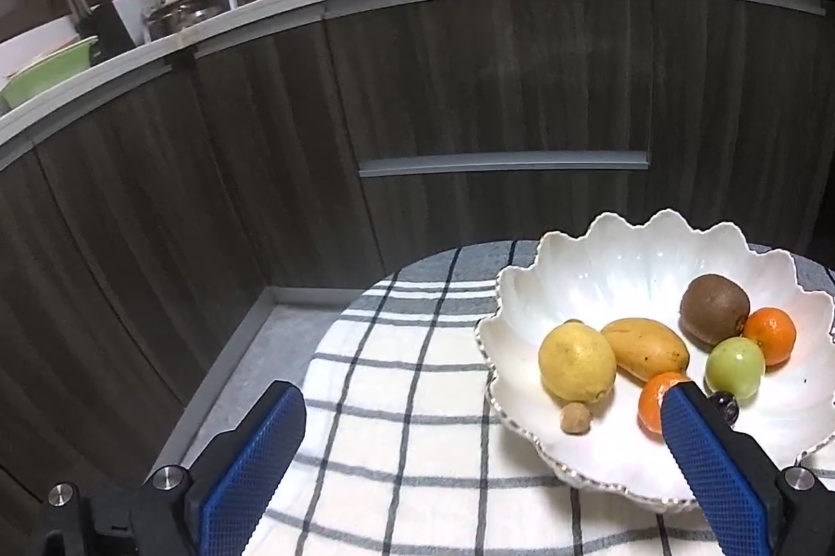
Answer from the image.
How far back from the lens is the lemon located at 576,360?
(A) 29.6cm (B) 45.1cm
(A) 29.6cm
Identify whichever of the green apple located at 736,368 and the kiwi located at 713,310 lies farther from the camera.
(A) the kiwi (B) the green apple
(A) the kiwi
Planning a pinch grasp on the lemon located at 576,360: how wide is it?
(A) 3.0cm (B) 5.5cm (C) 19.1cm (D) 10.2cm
(B) 5.5cm
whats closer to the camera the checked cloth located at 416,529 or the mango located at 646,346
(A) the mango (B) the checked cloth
(B) the checked cloth
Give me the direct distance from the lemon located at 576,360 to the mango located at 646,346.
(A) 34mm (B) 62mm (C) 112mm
(B) 62mm
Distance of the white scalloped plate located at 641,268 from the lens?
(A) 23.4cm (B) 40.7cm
(B) 40.7cm
